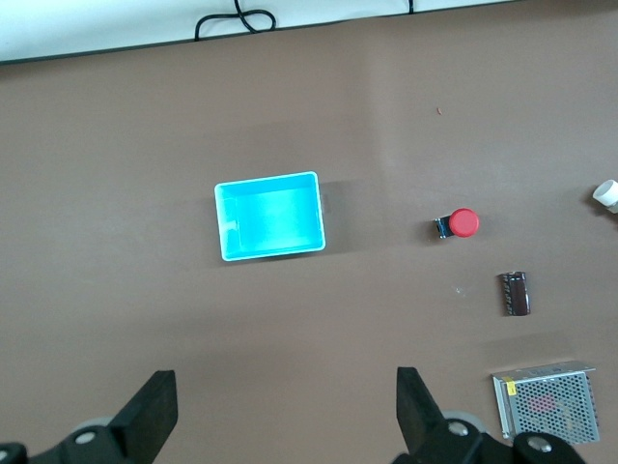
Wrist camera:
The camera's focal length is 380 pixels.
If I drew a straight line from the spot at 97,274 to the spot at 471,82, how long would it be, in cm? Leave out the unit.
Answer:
66.3
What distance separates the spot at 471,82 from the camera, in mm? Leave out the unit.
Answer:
571
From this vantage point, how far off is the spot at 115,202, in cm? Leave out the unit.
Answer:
60.1
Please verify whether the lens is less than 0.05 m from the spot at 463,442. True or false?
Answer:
false
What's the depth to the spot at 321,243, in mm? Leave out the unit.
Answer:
514
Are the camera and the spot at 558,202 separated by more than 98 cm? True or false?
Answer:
false
